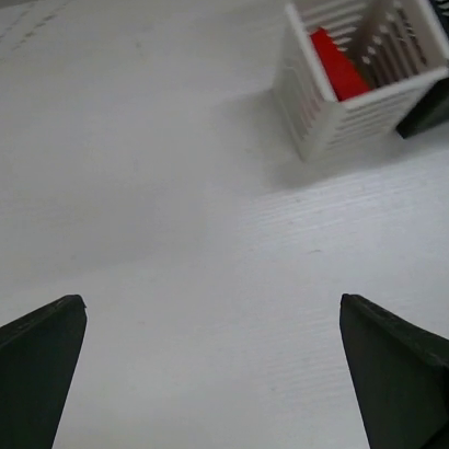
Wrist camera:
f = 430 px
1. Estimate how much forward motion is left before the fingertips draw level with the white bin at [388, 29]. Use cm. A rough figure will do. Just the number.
23
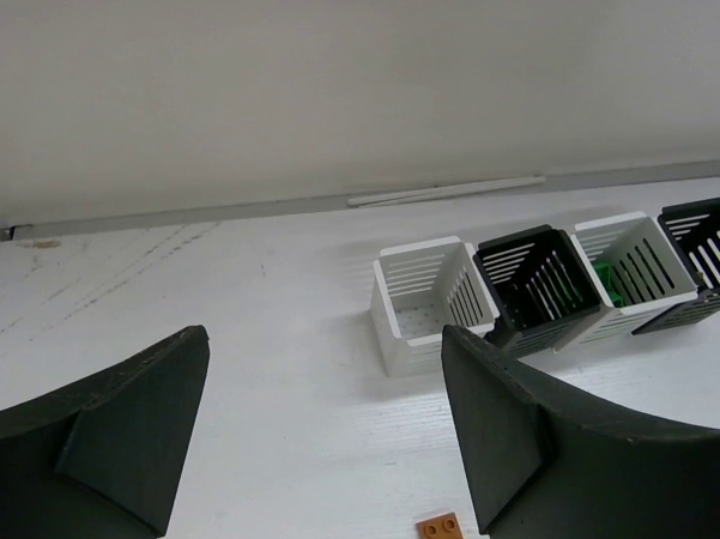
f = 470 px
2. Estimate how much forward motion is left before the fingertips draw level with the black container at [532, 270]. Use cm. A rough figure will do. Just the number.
21
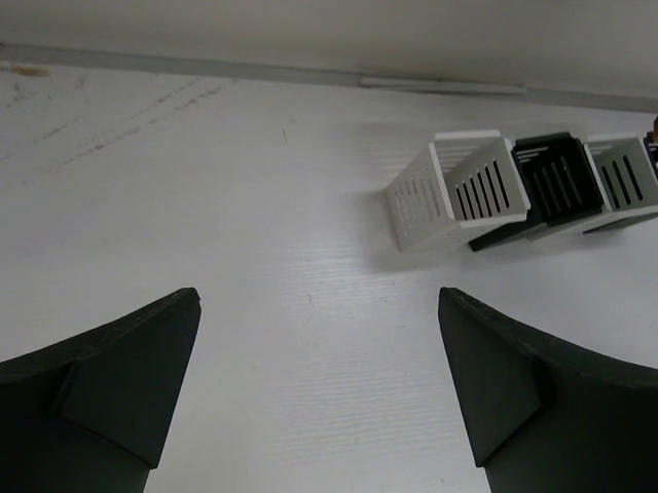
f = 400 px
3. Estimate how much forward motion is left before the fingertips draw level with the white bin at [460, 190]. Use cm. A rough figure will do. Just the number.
24
